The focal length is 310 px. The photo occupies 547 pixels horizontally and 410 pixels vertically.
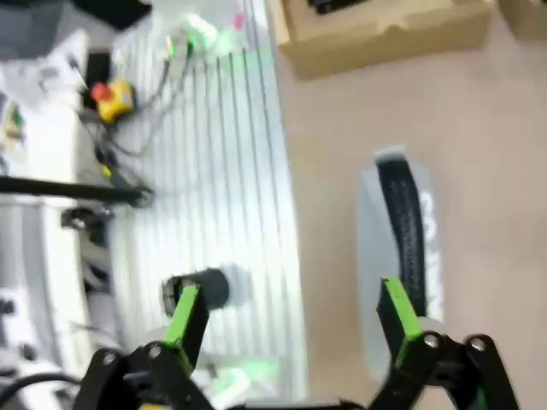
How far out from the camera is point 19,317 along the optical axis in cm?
67.8

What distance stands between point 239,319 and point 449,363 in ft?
1.612

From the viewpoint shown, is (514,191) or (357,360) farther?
(357,360)

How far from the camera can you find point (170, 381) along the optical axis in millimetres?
82

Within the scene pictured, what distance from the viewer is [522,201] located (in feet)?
0.862

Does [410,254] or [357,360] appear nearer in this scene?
[410,254]

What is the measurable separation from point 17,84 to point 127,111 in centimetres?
39.3

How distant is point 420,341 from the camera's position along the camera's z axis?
0.089 meters

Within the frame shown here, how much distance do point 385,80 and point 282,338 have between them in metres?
0.427

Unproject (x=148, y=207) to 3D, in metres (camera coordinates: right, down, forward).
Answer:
(-0.267, -0.007, 0.626)

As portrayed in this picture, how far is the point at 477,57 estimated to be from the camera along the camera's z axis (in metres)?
0.282

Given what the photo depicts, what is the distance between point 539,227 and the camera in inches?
9.97

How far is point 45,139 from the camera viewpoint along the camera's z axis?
0.652 metres

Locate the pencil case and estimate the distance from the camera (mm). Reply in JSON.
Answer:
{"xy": [402, 248], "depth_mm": 240}

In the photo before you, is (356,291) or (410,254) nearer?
(410,254)

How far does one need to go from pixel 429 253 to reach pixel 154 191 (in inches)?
21.19

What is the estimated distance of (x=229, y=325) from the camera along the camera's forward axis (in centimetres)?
54.4

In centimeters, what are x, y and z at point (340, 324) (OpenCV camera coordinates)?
(7.6, 12.9, 33.5)
